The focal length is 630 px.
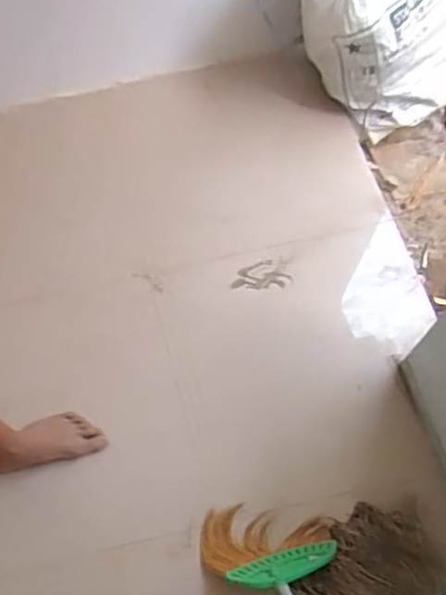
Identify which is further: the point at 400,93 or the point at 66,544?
the point at 400,93

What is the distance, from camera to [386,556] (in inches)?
44.46

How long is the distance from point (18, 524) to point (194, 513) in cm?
36.2

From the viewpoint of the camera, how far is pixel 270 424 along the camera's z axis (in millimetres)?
1299

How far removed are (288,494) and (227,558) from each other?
0.596ft

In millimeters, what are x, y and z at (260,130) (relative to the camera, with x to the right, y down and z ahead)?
(83, -402, 1699)

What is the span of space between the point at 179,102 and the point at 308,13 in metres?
0.382

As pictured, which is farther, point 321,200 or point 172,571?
point 321,200

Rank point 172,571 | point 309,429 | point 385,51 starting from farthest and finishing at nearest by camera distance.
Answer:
point 385,51, point 309,429, point 172,571

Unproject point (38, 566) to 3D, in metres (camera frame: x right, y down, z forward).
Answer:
(-0.365, 0.535, 1.138)

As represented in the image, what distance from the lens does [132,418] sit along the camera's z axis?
127.8 centimetres

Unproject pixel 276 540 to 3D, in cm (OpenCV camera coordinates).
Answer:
(10.3, 46.8, 116.2)

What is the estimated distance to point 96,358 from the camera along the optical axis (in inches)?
52.11

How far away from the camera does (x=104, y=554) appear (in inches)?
45.24

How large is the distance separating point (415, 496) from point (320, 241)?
0.597 metres

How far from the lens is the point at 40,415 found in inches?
49.80

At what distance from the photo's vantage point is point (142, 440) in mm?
1261

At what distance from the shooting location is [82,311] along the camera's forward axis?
1367mm

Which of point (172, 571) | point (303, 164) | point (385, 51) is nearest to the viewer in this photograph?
point (172, 571)

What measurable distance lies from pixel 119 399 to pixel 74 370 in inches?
4.67

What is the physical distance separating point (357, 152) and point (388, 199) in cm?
13.5

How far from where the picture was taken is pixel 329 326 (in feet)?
4.621

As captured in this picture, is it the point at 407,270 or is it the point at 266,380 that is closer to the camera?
the point at 266,380
